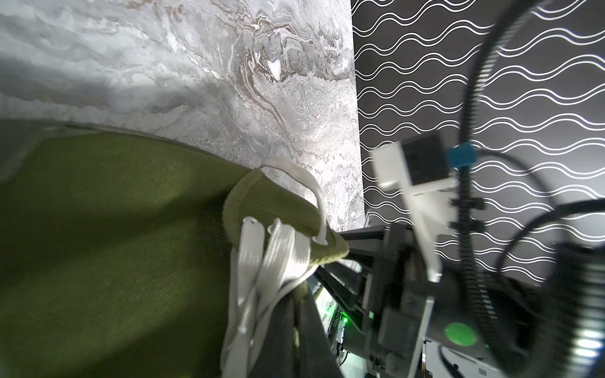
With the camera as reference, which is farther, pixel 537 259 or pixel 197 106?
pixel 537 259

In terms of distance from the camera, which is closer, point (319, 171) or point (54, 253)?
point (54, 253)

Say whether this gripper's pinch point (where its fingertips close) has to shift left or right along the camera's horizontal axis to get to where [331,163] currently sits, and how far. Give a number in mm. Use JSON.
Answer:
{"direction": "right", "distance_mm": 55}

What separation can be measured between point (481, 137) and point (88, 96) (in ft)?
1.85

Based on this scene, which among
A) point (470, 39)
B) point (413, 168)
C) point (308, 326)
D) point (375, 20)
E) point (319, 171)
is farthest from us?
point (375, 20)

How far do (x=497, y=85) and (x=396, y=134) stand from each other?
18.2 centimetres

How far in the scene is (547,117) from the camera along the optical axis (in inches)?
14.39

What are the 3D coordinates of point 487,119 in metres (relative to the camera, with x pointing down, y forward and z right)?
(-0.107, 0.406, 0.364)

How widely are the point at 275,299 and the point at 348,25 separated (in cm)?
43.6

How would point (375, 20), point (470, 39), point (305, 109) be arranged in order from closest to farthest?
point (305, 109) < point (470, 39) < point (375, 20)

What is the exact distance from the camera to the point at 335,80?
33.6 cm

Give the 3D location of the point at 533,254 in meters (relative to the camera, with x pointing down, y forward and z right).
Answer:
(0.155, 0.462, 0.514)

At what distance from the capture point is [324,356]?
61mm

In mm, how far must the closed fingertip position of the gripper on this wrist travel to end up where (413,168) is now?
92

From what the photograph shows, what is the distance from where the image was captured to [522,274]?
48.9 centimetres

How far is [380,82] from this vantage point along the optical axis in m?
0.47

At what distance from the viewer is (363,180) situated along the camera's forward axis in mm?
587

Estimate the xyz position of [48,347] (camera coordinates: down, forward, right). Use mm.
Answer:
(55, 73, -86)

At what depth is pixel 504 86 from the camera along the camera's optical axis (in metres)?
0.38

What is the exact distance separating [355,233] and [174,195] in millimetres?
149

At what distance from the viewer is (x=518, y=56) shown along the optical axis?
0.35 m

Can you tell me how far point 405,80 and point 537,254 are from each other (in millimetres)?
452

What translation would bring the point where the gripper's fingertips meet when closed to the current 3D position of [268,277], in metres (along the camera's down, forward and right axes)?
(-0.013, -0.010, -0.012)

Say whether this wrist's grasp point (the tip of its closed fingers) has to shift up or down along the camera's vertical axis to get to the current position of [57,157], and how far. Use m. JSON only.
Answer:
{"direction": "up", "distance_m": 0.058}

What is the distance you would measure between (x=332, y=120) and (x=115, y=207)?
0.29m

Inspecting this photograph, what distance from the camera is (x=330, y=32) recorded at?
309 millimetres

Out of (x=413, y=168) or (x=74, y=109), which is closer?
(x=74, y=109)
